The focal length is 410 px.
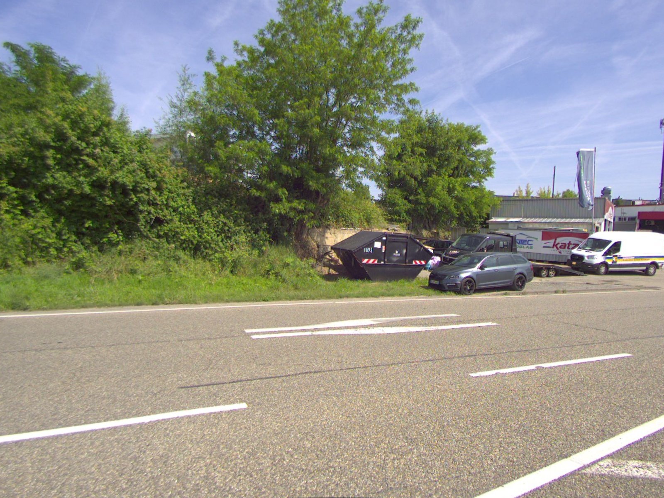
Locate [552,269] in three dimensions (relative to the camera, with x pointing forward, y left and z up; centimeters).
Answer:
(2229, -1214, -110)

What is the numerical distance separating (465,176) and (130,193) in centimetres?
2522

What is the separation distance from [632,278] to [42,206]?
26403 millimetres

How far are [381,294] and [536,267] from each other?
13.0 m

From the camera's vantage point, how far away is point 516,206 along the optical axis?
35.8 m

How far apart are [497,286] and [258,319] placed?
11461 mm

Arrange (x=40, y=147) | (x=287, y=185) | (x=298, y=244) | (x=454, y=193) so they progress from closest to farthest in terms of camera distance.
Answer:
(x=40, y=147), (x=287, y=185), (x=298, y=244), (x=454, y=193)

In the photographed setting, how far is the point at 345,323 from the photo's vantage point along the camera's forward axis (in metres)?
8.24

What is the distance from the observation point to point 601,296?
14.1 metres

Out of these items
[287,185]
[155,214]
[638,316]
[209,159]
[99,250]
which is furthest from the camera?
[287,185]

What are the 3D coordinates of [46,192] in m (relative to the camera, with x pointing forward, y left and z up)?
(13.22, 9.11, 1.73)

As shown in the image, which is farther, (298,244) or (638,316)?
(298,244)

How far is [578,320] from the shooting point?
29.4 ft

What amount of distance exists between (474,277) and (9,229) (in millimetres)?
15430

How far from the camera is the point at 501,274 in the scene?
52.5 feet

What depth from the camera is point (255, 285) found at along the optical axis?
13.5 m

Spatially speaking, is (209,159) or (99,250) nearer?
(99,250)

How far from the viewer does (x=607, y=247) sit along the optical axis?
2342 cm

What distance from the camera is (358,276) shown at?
16.4 meters

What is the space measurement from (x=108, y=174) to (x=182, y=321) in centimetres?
702

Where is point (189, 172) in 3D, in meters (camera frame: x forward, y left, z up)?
(16.71, 5.76, 2.98)

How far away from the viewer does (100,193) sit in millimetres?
12926

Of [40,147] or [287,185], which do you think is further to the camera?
[287,185]
